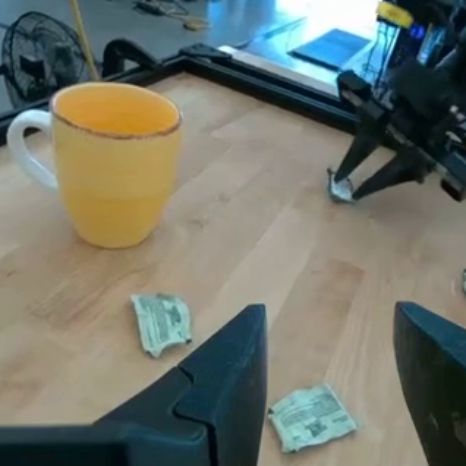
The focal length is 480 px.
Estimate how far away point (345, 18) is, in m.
4.61
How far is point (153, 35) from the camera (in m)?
3.52
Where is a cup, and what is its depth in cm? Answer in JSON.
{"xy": [106, 144], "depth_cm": 29.6}
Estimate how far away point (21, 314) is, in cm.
29.7
